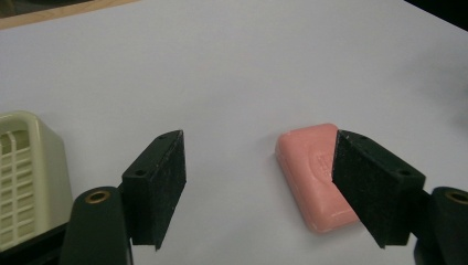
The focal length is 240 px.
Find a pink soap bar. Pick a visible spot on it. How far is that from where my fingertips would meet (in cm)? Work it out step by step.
Where the fingertips would meet: pixel (254, 148), depth ≈ 11.4 cm
Pink soap bar: pixel (305, 145), depth ≈ 18.2 cm
Forward = object depth - fingertip depth = 18.2 - 11.4 = 6.8 cm
Right of the fingertips ≈ 4.4 cm
Down from the fingertips ≈ 0.2 cm
Straight-line distance = sqrt(forward^2 + right^2 + down^2) = sqrt(6.8^2 + 4.4^2 + 0.2^2) = 8.1 cm
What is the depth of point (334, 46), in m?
0.310
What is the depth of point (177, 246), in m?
0.162
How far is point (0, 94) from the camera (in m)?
0.229
